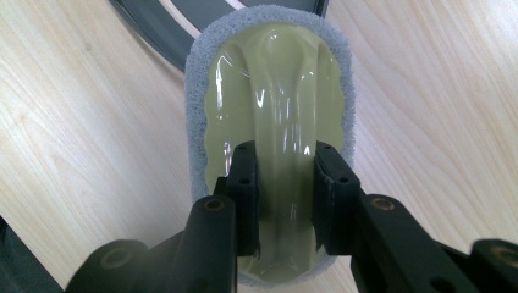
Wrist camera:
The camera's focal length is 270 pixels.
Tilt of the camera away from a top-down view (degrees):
8
